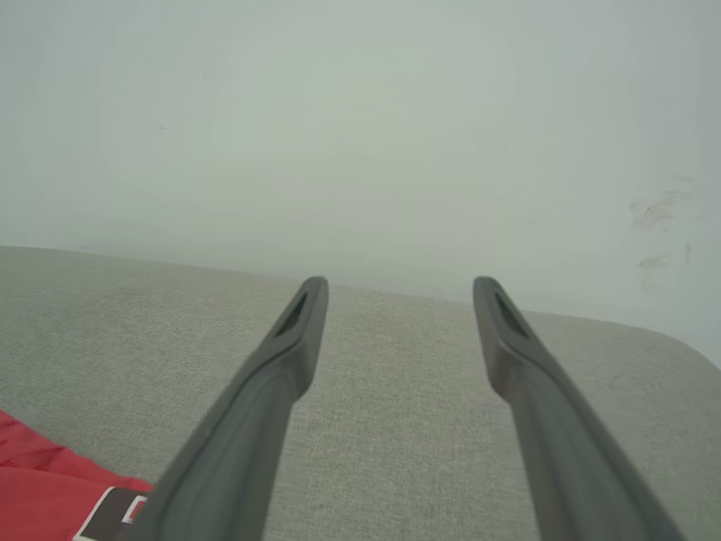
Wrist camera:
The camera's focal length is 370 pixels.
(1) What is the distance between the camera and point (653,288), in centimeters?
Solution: The camera is 58.6 cm from point (653,288).
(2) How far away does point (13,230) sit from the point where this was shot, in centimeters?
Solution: Approximately 86.3 cm.
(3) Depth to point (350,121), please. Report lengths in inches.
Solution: Approximately 23.1 in.
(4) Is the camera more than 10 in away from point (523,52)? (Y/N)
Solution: Y
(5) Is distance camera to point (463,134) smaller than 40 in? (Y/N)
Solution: Y
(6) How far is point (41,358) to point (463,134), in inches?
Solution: Roughly 22.4 in in a straight line.
